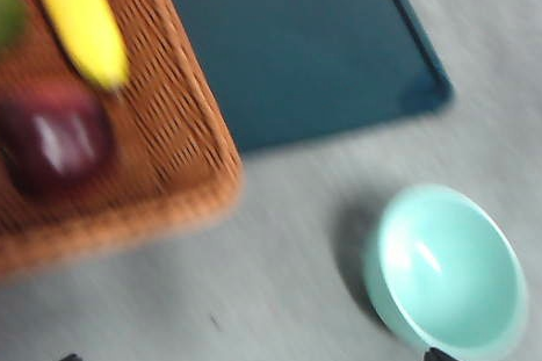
Suppose the length of the green bowl at pixel (441, 267) minus the length of the glossy dark maroon plum at pixel (52, 125) came out above zero. Must something have gone wrong?

no

If a camera's view just spans the green bowl at pixel (441, 267), would the glossy dark maroon plum at pixel (52, 125) at that same distance fit inside it too?

yes

To hold on to the green bowl at pixel (441, 267) with a single half-width crop, which side should I cut away, right or left?

left

If only the left half of the picture were blacked out, would the glossy dark maroon plum at pixel (52, 125) be mostly blacked out too?

yes

